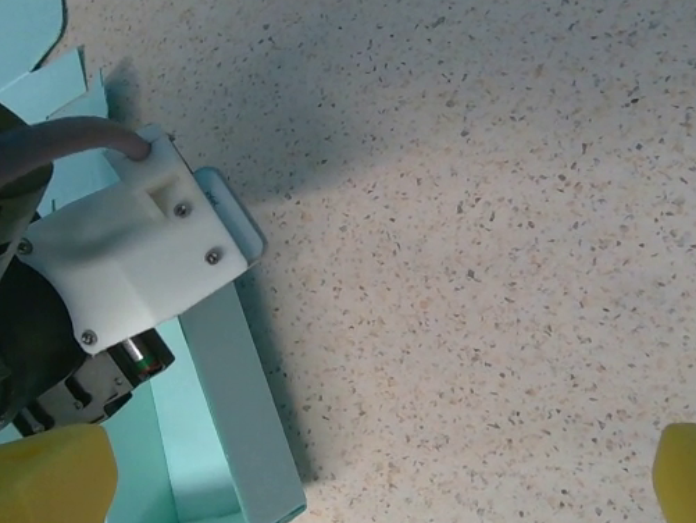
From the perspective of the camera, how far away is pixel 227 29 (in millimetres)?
335

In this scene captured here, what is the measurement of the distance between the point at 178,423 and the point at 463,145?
0.734 feet

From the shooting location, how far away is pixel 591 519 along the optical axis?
21.8cm

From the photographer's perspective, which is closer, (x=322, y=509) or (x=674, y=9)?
(x=674, y=9)

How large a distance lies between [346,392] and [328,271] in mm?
62

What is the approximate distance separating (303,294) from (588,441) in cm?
15.3

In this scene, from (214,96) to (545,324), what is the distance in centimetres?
23.4

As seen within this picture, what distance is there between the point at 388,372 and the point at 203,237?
0.118 m

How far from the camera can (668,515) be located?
8.9 cm

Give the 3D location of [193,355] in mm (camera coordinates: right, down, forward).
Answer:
(-70, 43, 253)

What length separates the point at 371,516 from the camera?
0.862 ft

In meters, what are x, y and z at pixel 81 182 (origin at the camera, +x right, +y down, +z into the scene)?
(-0.185, -0.055, 0.383)

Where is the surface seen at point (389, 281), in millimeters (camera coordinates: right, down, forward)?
(21, 10, 270)

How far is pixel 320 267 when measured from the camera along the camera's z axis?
0.948 feet

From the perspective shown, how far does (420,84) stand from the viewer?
0.271 meters

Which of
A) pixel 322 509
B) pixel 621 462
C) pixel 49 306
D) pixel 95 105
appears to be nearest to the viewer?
pixel 49 306

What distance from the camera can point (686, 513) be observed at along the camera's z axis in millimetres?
83

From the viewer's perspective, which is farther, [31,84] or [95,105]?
[31,84]

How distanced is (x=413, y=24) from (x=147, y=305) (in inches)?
7.48

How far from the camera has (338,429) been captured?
27.6 centimetres

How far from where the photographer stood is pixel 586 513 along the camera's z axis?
0.718ft

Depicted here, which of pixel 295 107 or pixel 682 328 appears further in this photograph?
pixel 295 107

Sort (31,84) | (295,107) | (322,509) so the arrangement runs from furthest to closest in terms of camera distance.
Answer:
(31,84) > (295,107) > (322,509)
